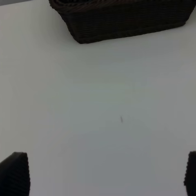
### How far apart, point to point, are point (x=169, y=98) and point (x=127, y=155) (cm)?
12.8 cm.

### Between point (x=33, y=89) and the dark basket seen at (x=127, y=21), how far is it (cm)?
21.8 cm.

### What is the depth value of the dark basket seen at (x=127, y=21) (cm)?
47.2 cm.

